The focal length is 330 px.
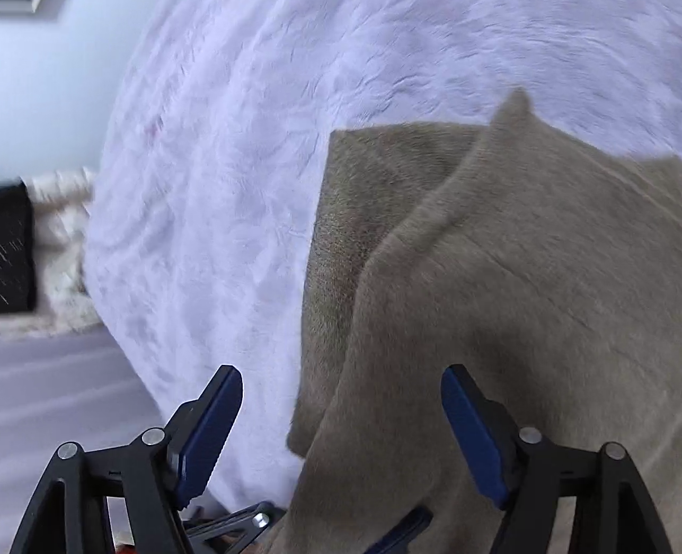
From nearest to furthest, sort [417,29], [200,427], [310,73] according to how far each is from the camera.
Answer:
1. [200,427]
2. [417,29]
3. [310,73]

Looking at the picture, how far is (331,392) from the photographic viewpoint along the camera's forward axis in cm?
20.0

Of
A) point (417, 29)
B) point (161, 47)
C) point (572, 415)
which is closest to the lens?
point (572, 415)

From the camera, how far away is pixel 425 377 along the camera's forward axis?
0.515ft

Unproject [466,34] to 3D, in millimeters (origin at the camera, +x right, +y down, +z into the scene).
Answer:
(69, -134, 132)

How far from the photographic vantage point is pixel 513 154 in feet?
0.414

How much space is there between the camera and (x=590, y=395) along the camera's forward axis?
11.2 centimetres

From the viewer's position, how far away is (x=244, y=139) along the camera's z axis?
0.233 meters

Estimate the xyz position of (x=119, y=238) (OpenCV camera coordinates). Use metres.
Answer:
(-0.332, -0.059, 0.405)

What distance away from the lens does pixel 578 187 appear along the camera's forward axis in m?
0.113

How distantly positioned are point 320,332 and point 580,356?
0.144m

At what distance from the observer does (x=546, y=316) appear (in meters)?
0.125

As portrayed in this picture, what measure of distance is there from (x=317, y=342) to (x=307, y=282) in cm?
3.9

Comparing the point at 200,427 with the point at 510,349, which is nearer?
the point at 200,427

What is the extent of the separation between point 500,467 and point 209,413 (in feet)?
0.262

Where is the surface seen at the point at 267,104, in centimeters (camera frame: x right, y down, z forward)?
(-5.5, -12.9, 21.5)

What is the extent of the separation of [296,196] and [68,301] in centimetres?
94.1

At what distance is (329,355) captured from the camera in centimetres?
19.5

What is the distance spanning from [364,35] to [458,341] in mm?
192

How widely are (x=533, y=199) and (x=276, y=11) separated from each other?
24.8 cm

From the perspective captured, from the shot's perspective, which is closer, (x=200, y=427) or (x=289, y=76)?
(x=200, y=427)

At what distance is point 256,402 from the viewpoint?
24.5cm

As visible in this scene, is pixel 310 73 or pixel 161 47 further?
pixel 161 47
